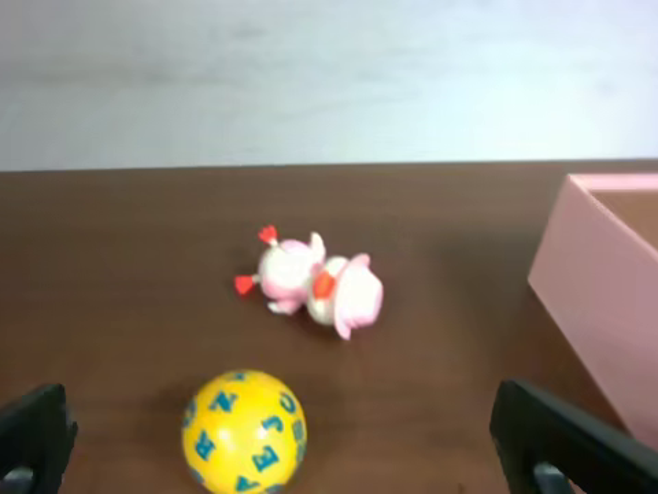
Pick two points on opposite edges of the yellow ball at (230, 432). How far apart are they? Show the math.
Real span ≈ 6.5 cm
Opposite edges: (183, 432), (306, 432)
Span in pixels = 306 - 183 = 123 px
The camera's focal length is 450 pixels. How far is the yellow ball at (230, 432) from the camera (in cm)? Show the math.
Depth = focal length · real span / span in pixels = 450 · 6.5 / 123 = 23.8 cm
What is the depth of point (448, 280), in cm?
40.4
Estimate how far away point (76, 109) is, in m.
0.580
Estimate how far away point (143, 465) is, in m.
0.266
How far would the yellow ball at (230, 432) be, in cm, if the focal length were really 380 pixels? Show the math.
Depth = focal length · real span / span in pixels = 380 · 6.5 / 123 = 20.1 cm
